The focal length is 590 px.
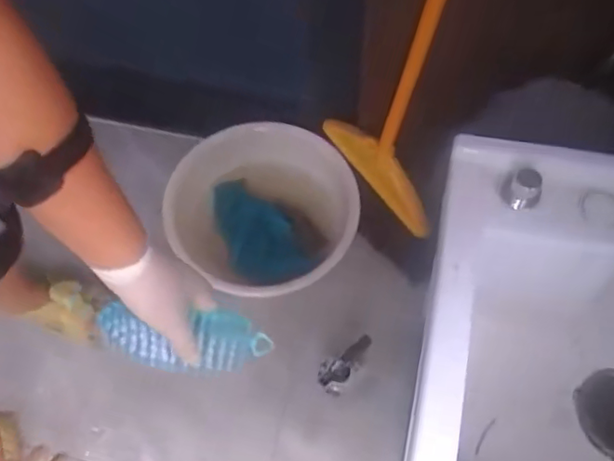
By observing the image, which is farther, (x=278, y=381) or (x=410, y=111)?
(x=410, y=111)

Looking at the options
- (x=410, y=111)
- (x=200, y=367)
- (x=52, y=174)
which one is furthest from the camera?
(x=410, y=111)

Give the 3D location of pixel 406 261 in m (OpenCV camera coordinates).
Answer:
(0.166, 0.052, 0.994)

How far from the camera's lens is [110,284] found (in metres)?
0.477

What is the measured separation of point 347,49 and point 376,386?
1.719 feet

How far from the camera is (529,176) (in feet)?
1.914

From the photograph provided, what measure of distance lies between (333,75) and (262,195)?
0.235 meters

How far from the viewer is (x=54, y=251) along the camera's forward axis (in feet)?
3.307

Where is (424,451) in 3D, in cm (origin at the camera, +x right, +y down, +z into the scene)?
(9.9, 18.5, 49.6)

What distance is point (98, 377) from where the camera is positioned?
91.5 cm

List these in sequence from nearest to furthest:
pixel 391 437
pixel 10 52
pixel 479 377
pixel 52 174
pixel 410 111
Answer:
pixel 10 52 < pixel 52 174 < pixel 479 377 < pixel 391 437 < pixel 410 111

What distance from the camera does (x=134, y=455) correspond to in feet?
2.837

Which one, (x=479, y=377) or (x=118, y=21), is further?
(x=118, y=21)

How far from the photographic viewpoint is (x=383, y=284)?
3.234 feet

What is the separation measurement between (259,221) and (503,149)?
0.479 meters

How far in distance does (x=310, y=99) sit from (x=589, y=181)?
0.559m

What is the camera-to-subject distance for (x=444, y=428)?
1.639 ft

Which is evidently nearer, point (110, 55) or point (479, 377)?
point (479, 377)

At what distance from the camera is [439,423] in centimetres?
50.2

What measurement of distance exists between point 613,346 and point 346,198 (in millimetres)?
440

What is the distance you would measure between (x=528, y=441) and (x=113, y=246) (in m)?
0.555

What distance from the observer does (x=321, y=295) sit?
98.5 centimetres

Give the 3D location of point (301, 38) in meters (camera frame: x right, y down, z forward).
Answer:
(-0.008, -0.304, 0.937)
